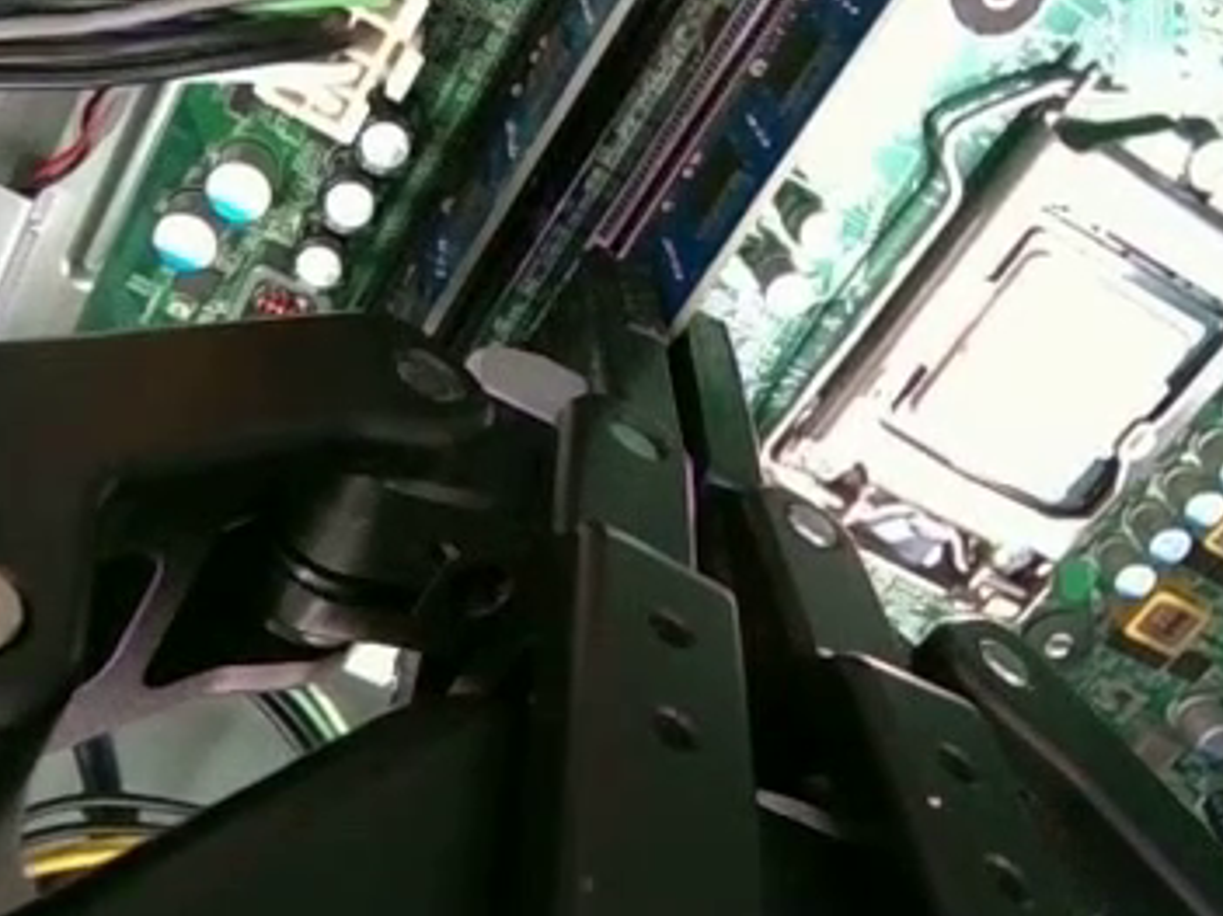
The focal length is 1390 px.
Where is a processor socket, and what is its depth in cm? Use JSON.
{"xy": [1081, 304], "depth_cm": 18.3}
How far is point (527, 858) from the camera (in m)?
0.076
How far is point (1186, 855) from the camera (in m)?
0.107
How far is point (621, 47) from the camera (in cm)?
16.3
